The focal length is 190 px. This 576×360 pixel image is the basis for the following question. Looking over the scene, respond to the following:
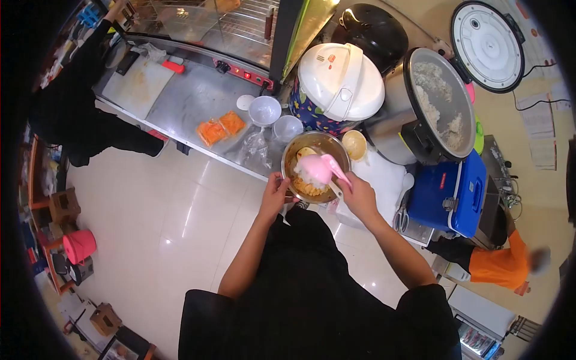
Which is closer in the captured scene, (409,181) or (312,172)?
(312,172)

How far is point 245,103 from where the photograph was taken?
1.835ft

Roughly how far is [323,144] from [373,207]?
0.855 feet

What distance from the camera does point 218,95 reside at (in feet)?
1.81

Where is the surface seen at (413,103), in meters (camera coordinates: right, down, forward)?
(0.278, -0.192, 0.370)

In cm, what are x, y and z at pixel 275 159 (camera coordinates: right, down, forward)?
(-8.3, -6.7, 58.6)

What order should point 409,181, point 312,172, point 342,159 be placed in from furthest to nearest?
point 409,181 > point 342,159 > point 312,172

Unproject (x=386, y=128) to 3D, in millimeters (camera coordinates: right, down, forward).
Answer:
(291, -176, 567)

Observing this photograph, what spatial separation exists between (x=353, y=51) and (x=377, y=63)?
17.8 centimetres

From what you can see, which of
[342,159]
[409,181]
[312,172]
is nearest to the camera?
[312,172]

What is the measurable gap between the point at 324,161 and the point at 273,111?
249 mm

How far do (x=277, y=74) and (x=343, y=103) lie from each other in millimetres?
201

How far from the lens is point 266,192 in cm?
47.7

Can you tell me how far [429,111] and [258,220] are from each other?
717 millimetres

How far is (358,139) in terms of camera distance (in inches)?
24.39

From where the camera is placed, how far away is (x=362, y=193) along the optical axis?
1.414 ft

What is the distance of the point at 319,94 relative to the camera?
1.358ft

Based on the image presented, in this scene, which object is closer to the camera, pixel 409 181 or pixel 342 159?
pixel 342 159

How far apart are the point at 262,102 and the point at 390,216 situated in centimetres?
64.3

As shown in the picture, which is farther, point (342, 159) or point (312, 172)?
point (342, 159)

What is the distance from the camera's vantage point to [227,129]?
0.54 meters

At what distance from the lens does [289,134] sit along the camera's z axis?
0.54 m

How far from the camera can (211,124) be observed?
519 mm
